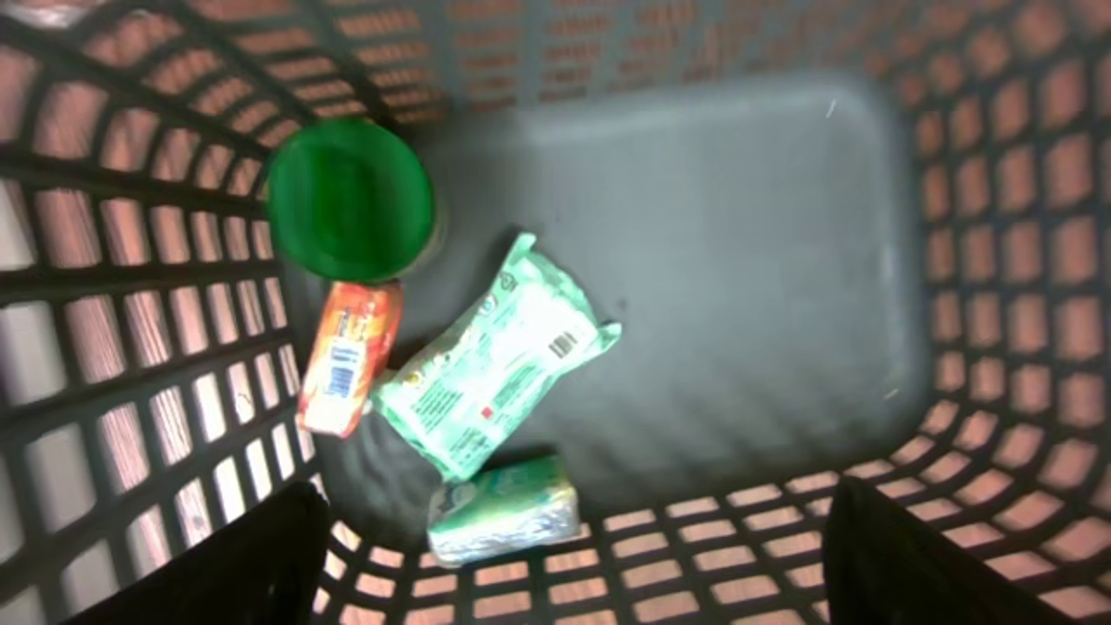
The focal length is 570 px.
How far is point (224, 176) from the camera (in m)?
0.24
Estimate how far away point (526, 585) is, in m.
0.27
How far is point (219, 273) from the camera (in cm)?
24.0
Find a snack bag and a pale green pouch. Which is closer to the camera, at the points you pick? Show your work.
Snack bag: at (360, 318), depth ≈ 26.1 cm
Pale green pouch: at (460, 396), depth ≈ 29.2 cm
Compare the depths: 26.1 < 29.2
Closer to the camera: snack bag
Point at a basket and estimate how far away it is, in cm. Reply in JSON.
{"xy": [160, 92], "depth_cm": 18.6}
